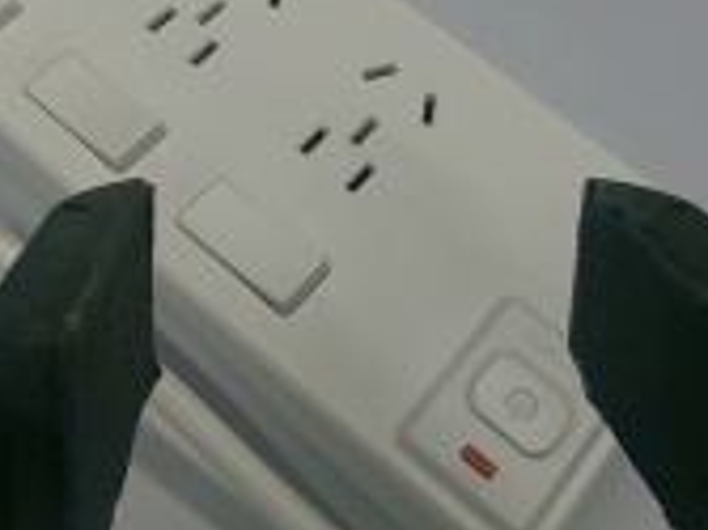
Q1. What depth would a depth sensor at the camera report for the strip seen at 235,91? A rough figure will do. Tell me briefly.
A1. Maybe 19 cm.

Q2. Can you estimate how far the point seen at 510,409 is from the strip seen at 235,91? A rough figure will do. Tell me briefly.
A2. About 9 cm apart.

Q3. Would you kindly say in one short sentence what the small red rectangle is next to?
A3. The small red rectangle is next to the button with the power symbol.

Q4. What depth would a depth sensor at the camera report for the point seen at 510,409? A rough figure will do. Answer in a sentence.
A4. It's about 17 cm away.

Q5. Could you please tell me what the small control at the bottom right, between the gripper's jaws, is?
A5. A power button

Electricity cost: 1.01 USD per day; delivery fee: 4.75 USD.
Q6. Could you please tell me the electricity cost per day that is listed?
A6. The listed electricity cost is 1.01 USD per day.

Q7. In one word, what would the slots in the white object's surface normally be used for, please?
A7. Plugging

